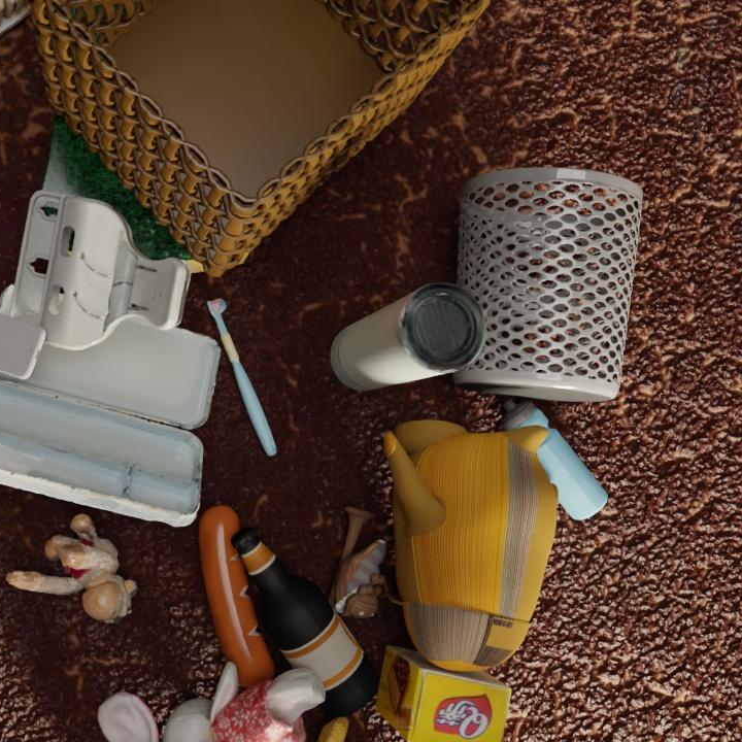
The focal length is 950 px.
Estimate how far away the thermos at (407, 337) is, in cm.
78.5
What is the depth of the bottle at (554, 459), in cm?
89.2
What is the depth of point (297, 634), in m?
0.794
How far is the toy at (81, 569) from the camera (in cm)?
81.9
